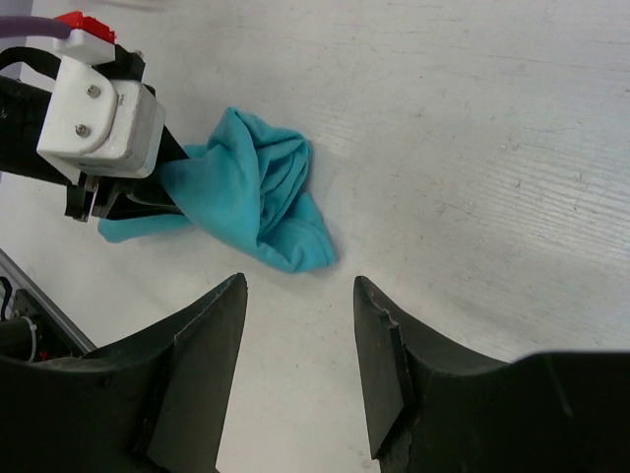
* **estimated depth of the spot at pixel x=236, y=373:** 34.5 cm
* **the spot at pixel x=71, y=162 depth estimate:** 19.5 cm
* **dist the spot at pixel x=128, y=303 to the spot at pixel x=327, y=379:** 27.1 cm
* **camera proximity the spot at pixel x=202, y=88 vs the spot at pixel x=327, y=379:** the spot at pixel x=327, y=379
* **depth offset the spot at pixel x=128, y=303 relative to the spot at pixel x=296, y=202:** 13.7 cm
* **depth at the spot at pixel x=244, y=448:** 33.6 cm
